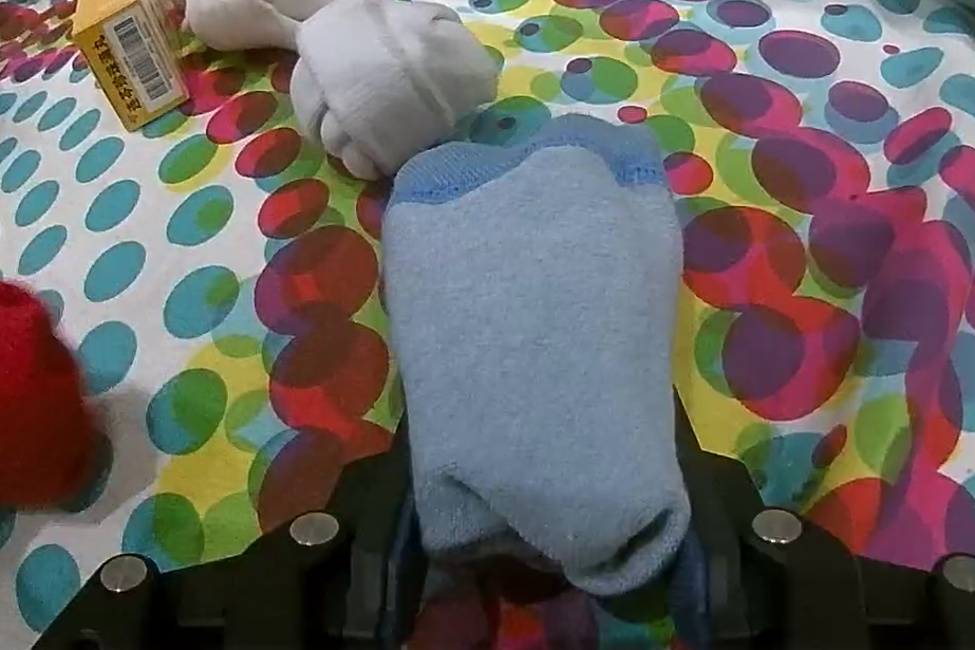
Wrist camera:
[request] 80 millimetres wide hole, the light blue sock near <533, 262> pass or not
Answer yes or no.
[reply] yes
